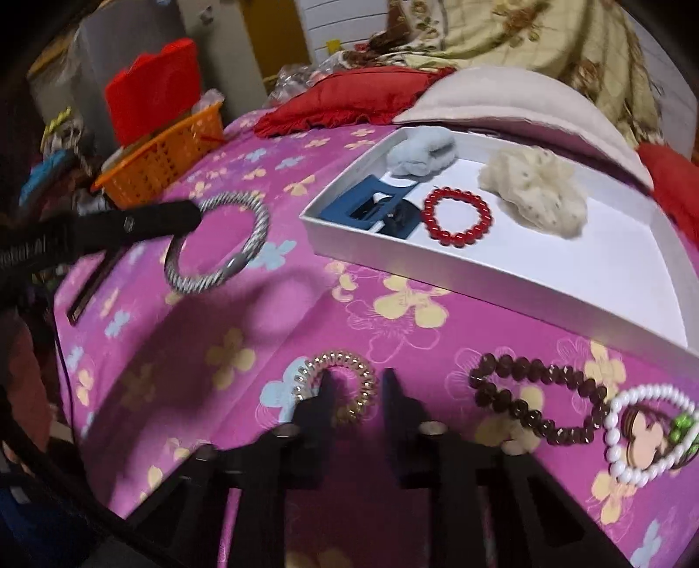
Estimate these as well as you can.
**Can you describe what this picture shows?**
Gripper jaws are seen over a purple floral cloth with bracelets and a coiled hair tie on it, beside a white tray of accessories, with pillows and a basket behind.

**How far does the spot at pixel 336,472 lie from the point of view of this shot?**
Around 10.3cm.

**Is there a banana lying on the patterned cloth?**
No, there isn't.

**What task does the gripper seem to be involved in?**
It seems to be picking up bracelets and hair ties and sorting them into a box.

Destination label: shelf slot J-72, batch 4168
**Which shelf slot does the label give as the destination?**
Slot J-72

**Work out how far the spot at pixel 562,227 is from the camera's viewpoint.**
Depth: 15.0cm.

**Verify: the orange basket at pixel 166,157 has smaller depth from the camera than the spot at pixel 547,292. Yes or no?**
no

